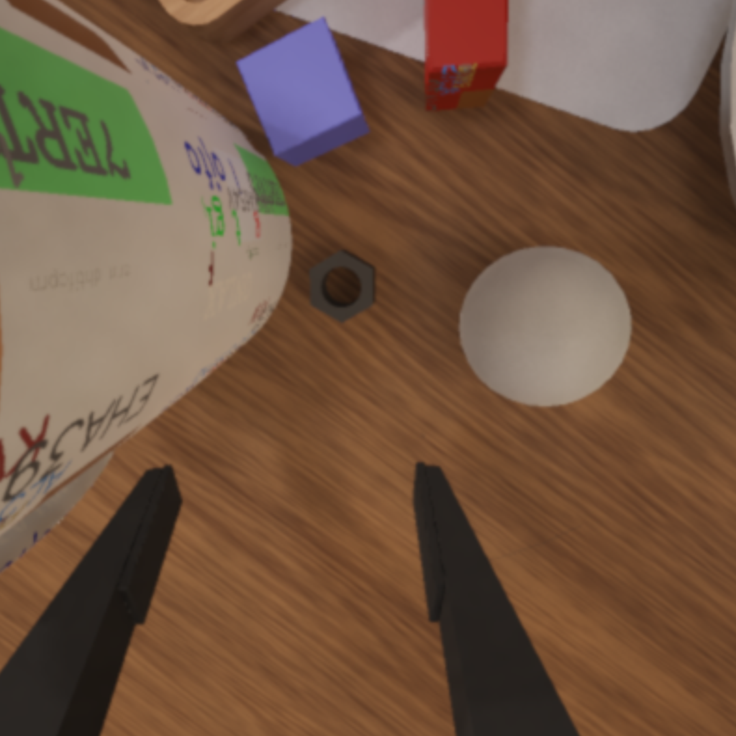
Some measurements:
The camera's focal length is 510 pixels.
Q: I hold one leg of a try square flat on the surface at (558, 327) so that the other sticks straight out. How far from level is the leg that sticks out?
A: Approximately 80 deg.
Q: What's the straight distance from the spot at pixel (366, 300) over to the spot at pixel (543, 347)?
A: Approximately 0.055m.
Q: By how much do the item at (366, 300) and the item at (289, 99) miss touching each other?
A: Approximately 0.029m.
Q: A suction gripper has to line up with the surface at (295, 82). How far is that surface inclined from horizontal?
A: Approximately 0 deg.
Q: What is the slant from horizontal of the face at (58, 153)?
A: Approximately 90 deg.
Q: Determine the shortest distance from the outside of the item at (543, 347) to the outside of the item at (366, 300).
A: Approximately 0.027m.
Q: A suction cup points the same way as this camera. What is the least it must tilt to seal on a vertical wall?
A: Approximately 74 deg.
